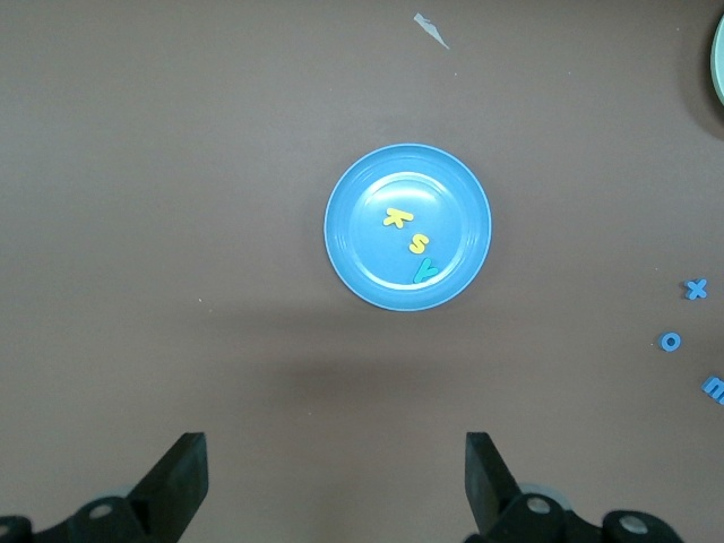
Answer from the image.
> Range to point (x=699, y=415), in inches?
23.0 inches, roughly.
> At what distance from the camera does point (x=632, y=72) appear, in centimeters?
About 52.5 centimeters.
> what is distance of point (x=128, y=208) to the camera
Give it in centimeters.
Roughly 53.3 centimeters from the viewpoint.
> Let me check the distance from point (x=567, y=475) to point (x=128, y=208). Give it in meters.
Approximately 0.668 meters.
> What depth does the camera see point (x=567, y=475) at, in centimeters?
It's 59.0 centimeters away.
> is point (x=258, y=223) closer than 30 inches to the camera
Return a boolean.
true
